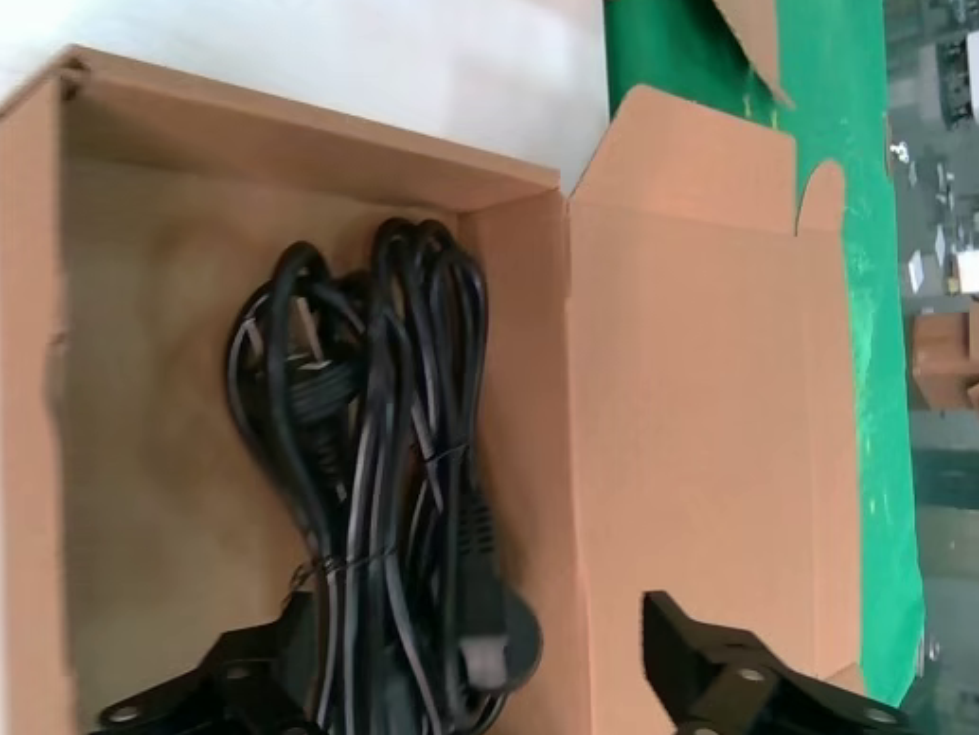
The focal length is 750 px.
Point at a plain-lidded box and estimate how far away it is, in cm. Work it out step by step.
Location: (972, 362)
Edges: (972, 300), (972, 410)
Size in the image = 410 − 300 = 110 px
Real size ≈ 50.3 cm
Depth = focal length × real size / size in the image = 750 × 50.3 / 110 = 343.0 cm
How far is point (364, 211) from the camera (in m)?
0.26
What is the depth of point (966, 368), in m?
3.25
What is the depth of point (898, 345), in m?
0.78
